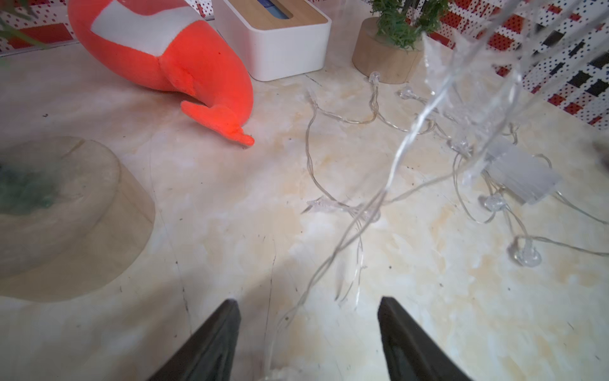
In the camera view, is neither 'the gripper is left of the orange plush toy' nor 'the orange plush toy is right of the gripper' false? No
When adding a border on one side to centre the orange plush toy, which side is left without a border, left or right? Right
